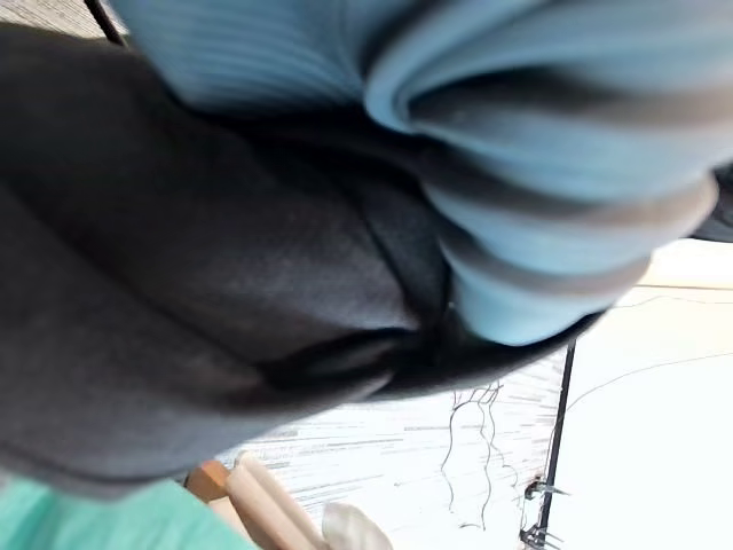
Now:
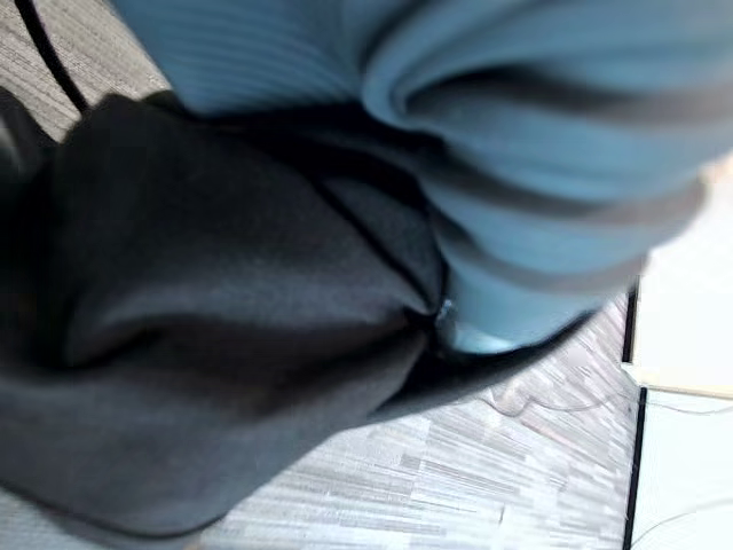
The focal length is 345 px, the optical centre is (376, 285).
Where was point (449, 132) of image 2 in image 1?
on the gripper
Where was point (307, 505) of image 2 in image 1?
hidden
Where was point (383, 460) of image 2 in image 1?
hidden
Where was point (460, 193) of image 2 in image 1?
on the gripper
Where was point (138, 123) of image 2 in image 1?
moved
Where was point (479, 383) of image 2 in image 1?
on the gripper
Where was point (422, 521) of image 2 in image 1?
hidden
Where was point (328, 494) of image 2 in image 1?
hidden
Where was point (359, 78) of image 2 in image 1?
on the gripper
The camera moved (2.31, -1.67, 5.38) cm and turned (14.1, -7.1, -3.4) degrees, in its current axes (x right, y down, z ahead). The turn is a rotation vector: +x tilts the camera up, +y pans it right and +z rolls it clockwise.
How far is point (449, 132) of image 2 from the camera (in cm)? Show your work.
Match in image 1: it moves with the camera, so can't triangulate
Depth ≈ 6.7 cm
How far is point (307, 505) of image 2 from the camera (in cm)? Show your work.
Match in image 1: hidden, so can't triangulate
Depth ≈ 68.2 cm
